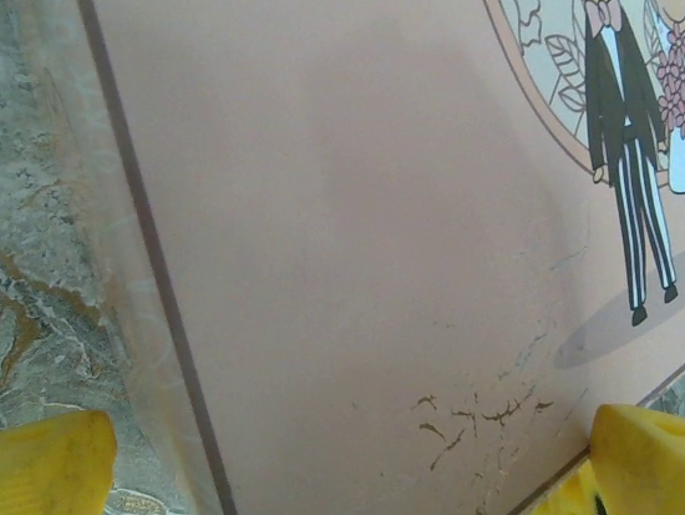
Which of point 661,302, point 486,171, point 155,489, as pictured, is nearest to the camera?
point 486,171

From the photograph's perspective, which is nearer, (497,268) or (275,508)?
(275,508)

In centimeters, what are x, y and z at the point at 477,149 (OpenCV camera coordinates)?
(2.1, -1.7, 7.8)

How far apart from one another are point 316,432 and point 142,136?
0.040 meters

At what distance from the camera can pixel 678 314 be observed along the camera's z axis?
0.114 metres

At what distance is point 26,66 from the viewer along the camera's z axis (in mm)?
114

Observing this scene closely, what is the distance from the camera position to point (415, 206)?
0.071 m

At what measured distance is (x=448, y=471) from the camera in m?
0.073

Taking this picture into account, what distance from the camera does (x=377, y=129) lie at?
6.7 cm

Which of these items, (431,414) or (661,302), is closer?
(431,414)

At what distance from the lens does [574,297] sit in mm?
92

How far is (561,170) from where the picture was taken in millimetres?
89

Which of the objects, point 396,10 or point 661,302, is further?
point 661,302

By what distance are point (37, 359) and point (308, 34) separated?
10.3 cm

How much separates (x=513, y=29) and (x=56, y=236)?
0.110 meters

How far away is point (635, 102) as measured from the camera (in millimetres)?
104

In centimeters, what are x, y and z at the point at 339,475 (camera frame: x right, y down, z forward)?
(0.0, 2.8, 6.3)

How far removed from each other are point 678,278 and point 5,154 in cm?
15.9

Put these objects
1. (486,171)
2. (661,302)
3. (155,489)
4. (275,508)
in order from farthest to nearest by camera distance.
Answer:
(155,489) > (661,302) > (486,171) > (275,508)

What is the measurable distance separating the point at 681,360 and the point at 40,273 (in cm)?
15.4

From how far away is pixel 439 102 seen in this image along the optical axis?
7.3 cm

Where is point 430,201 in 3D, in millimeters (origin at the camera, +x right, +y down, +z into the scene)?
(13, -8, 72)

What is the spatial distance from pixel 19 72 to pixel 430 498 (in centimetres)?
12.6
